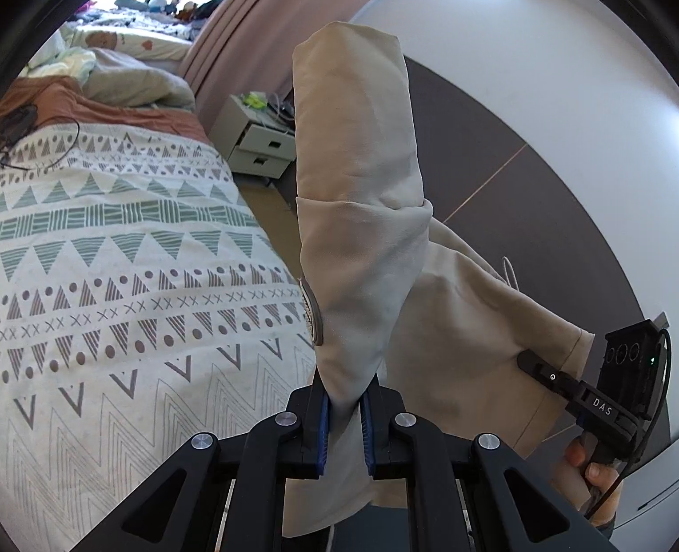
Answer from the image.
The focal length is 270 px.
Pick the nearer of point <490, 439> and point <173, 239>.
point <490, 439>
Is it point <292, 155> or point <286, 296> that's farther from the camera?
point <292, 155>
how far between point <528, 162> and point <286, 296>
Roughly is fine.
1093 millimetres
